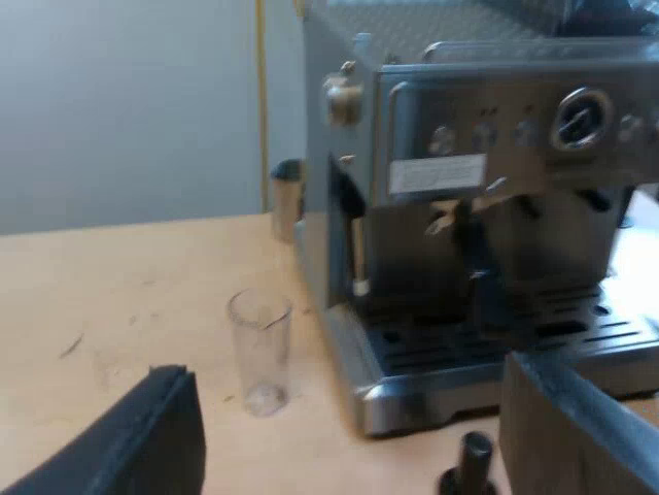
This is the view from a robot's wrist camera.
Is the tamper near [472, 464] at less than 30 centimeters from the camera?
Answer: no
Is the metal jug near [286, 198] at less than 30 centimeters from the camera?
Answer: no
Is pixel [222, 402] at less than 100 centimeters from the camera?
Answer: yes
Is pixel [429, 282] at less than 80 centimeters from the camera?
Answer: yes
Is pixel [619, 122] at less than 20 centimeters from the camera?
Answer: no
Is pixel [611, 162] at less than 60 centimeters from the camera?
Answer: yes
